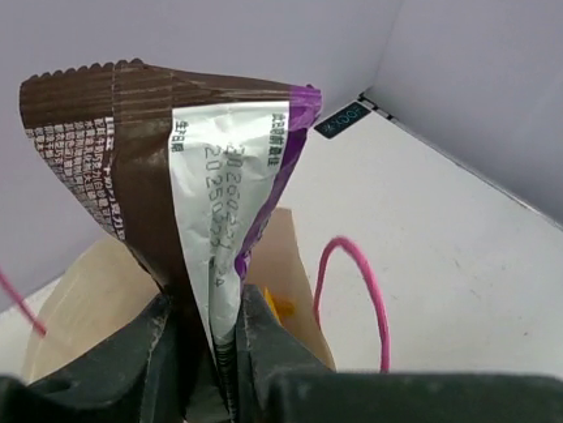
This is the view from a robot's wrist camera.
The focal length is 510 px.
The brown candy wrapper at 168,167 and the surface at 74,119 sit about 22 millimeters from each other.
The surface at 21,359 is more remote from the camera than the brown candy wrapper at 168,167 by 385 millimeters.
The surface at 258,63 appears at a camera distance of 607 millimeters.
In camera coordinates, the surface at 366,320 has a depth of 585 millimeters.
